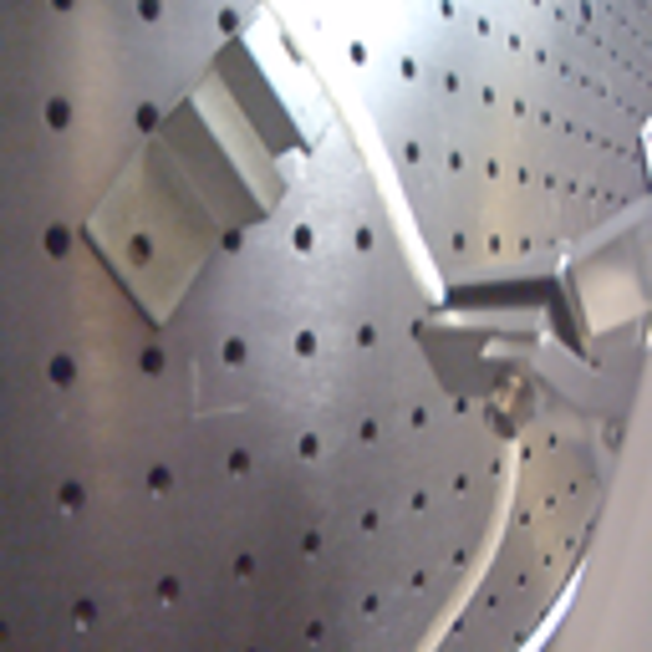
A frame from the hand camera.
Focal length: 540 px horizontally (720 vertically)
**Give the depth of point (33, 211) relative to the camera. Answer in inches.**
4.6 in

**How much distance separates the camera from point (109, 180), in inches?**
5.1 in

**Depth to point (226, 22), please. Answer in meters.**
0.155 m

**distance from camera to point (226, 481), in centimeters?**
15.2 cm

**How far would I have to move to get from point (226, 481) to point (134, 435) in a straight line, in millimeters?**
30 mm

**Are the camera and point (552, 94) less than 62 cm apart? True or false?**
true

